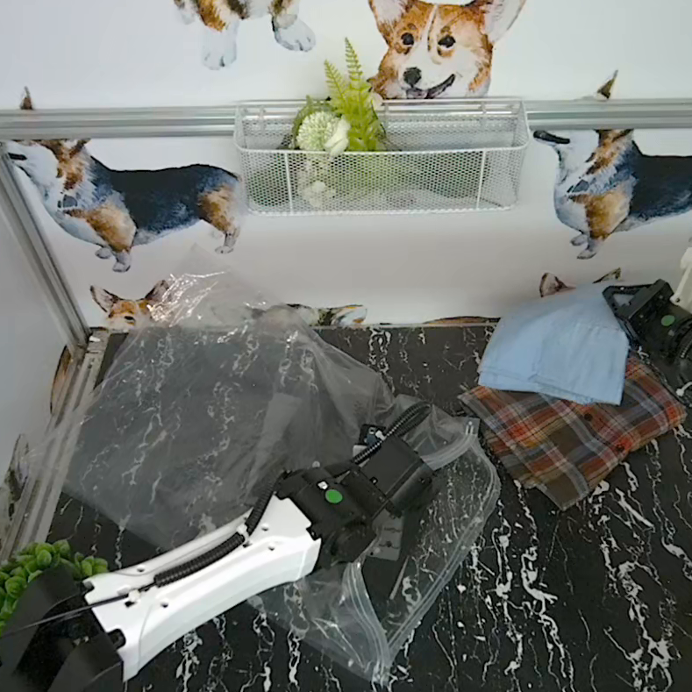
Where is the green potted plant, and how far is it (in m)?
(55, 558), 0.759 m
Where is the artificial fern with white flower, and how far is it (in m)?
(335, 133), 0.829 m
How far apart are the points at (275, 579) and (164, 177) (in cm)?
73.1
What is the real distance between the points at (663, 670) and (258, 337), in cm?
83.5
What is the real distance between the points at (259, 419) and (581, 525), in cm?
53.8
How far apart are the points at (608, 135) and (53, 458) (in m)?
1.026
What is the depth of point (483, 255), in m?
1.162
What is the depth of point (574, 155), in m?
1.026
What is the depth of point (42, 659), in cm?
46.0
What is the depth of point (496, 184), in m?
0.980
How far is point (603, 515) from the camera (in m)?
0.988
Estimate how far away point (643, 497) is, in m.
1.012
